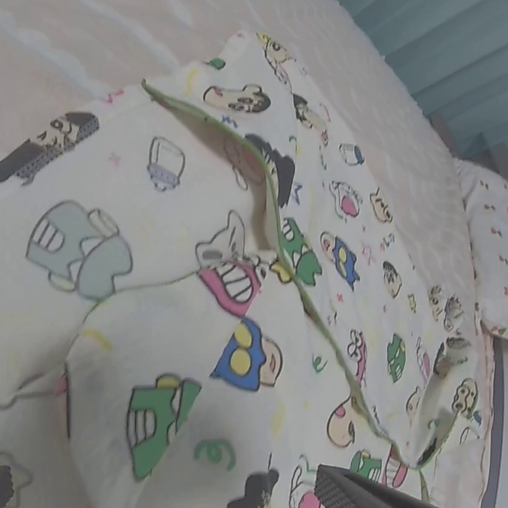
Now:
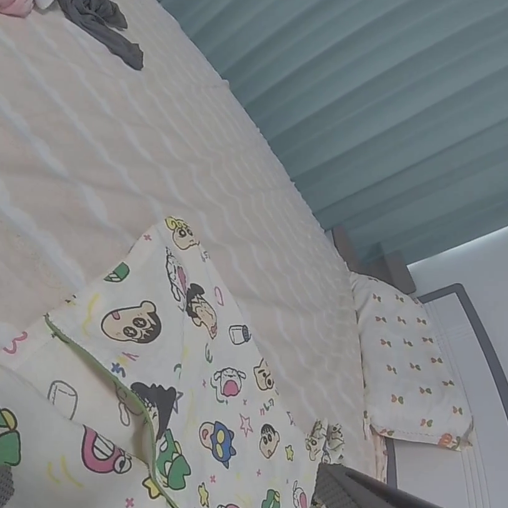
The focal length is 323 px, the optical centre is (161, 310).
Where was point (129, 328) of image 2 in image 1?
[234, 104]
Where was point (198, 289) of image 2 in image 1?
[301, 100]
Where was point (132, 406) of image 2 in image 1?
[248, 167]
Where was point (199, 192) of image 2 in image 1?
[285, 29]
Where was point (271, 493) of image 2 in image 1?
[397, 340]
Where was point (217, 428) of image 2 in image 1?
[338, 244]
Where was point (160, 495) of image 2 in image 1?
[293, 282]
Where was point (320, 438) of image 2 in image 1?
[441, 300]
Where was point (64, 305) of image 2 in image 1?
[161, 75]
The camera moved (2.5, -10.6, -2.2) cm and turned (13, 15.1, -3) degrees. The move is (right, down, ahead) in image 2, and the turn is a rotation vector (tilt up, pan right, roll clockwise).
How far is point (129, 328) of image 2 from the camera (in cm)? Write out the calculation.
Same point in image 1: (234, 104)
Lens distortion: too large to triangulate
Estimated depth ≈ 25.3 cm
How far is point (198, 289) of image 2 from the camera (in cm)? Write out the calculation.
Same point in image 1: (301, 100)
Lens distortion: too large to triangulate
Estimated depth ≈ 34.6 cm
